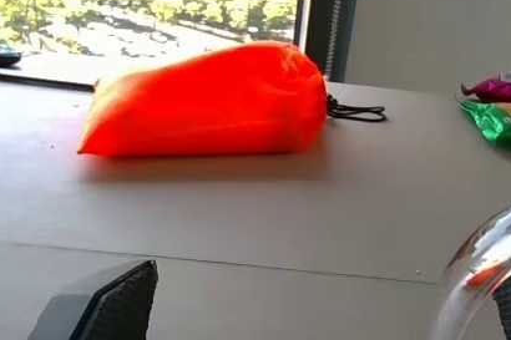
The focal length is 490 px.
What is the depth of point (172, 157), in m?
0.30
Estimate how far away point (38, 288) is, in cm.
17.9
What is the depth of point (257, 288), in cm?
19.3
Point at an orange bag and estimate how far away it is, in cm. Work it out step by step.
Position in the image: (253, 97)
Opposite edges: (92, 102), (325, 96)
Apparent size = sqrt((325 - 92)^2 + (102 - 96)^2) = 233 px
Real size: about 15.1 cm
Distance from the camera = focal length * real size / apparent size = 490 * 15.1 / 233 = 31.8 cm
